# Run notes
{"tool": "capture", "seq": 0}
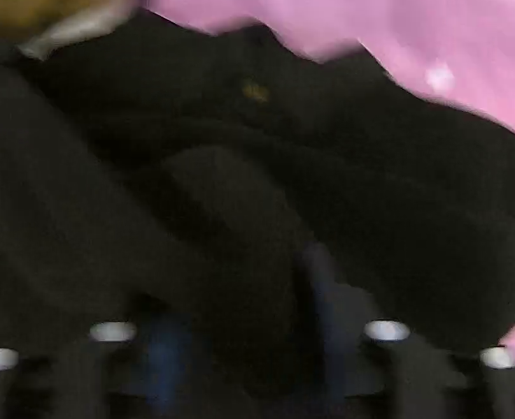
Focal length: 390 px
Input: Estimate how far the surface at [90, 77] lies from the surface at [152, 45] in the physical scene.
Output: 6.3 centimetres.
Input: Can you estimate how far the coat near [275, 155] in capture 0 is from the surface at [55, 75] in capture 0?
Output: 23.3 centimetres.
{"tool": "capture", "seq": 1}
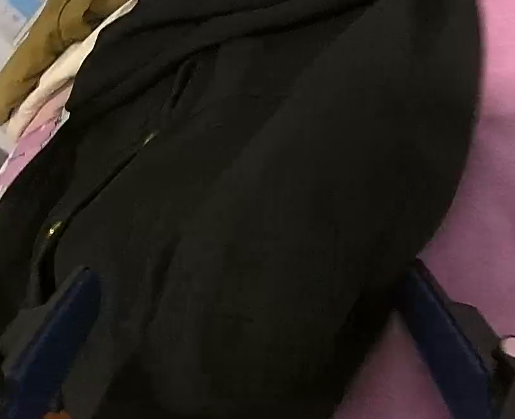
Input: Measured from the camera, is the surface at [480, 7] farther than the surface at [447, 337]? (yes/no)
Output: Yes.
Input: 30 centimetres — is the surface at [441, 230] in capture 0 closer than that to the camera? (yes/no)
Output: Yes.
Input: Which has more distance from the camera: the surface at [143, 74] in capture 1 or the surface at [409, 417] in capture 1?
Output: The surface at [143, 74] in capture 1.
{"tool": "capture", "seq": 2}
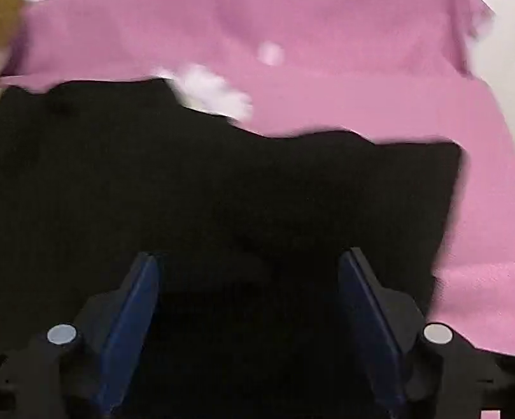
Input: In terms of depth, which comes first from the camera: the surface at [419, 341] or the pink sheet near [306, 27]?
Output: The surface at [419, 341].
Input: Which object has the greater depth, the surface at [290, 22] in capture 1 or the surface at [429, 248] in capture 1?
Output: The surface at [290, 22] in capture 1.
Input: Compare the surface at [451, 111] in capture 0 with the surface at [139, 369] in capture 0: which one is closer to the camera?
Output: The surface at [139, 369] in capture 0.
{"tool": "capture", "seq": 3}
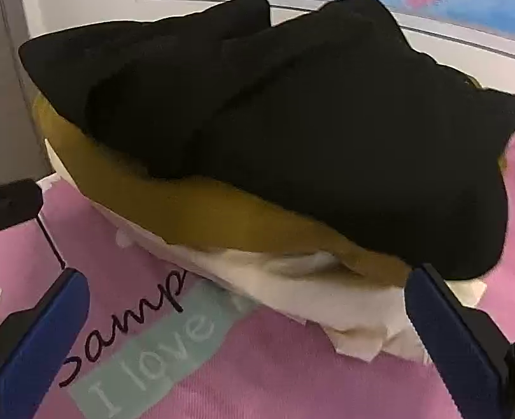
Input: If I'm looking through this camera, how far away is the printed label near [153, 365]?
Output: 23.8 centimetres.
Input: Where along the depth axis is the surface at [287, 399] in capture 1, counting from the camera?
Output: 10.6 centimetres.
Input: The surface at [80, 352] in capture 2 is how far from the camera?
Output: 7.4 centimetres.
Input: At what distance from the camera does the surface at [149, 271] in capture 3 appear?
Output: 30.4 centimetres.
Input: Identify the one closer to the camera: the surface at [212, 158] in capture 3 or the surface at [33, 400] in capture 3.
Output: The surface at [33, 400] in capture 3.
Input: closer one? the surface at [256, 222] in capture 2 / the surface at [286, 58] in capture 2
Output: The surface at [256, 222] in capture 2.
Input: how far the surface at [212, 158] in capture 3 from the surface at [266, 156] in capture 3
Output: 3.1 centimetres.
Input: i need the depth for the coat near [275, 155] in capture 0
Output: 23.4 centimetres.
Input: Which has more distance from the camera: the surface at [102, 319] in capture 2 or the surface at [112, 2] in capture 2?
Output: The surface at [112, 2] in capture 2.
